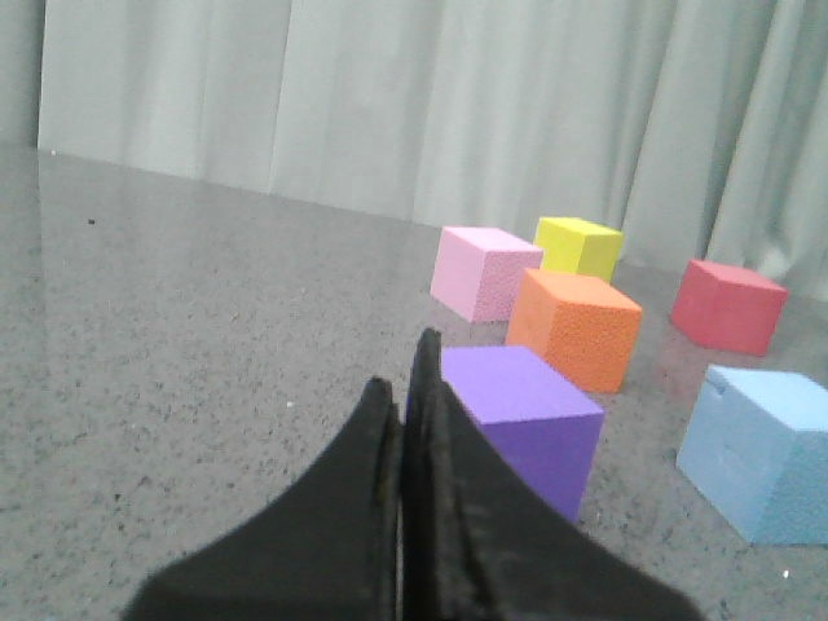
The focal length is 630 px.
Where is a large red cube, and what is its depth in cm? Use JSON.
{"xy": [729, 307], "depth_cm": 52.8}
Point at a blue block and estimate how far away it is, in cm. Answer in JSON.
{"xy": [754, 449], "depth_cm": 29.1}
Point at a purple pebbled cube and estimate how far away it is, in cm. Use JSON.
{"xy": [541, 423], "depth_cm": 24.1}
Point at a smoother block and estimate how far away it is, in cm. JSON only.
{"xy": [481, 261], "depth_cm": 47.6}
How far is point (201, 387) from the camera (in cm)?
32.8
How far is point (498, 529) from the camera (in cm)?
7.1
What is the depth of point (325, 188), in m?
0.781
